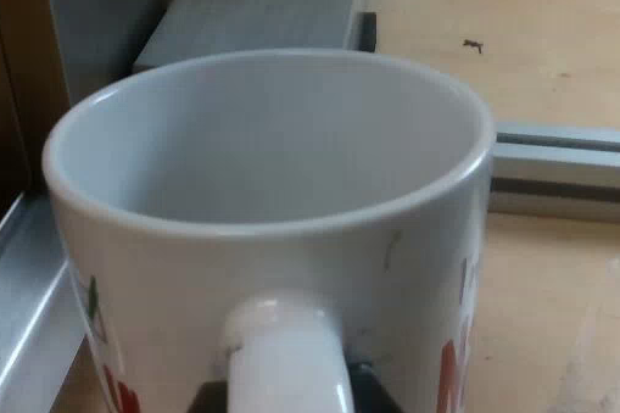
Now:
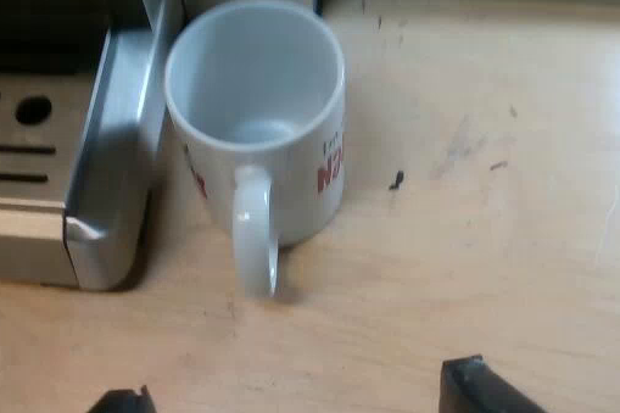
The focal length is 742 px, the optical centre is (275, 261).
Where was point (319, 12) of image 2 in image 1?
hidden
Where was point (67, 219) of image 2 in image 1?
out of view
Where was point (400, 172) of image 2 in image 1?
out of view
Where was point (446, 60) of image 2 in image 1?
[524, 286]
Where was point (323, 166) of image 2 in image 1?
hidden
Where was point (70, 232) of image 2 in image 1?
out of view
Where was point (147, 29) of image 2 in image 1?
hidden
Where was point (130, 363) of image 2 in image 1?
out of view
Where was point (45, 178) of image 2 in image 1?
out of view
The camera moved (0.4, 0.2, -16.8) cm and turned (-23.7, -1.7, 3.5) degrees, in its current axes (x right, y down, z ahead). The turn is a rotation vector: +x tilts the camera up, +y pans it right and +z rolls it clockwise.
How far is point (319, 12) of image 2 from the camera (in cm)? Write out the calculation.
Same point in image 1: hidden, so can't triangulate
Estimated depth ≈ 46.3 cm
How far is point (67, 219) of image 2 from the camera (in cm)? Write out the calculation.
Same point in image 1: out of view, so can't triangulate
Estimated depth ≈ 35.4 cm
